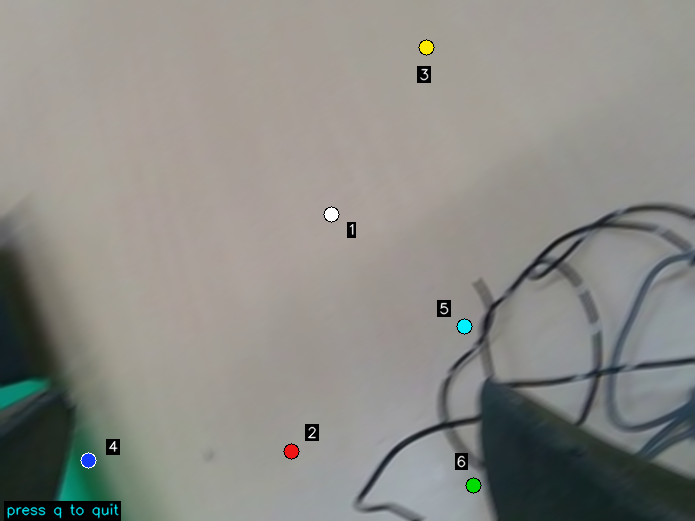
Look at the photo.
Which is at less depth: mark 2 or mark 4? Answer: mark 2
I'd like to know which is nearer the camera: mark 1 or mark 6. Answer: mark 6
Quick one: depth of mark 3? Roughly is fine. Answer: approximately 0.28 m
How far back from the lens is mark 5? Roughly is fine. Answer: approximately 0.25 m
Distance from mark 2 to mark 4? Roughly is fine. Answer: approximately 0.11 m
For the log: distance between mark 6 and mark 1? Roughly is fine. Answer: approximately 0.12 m
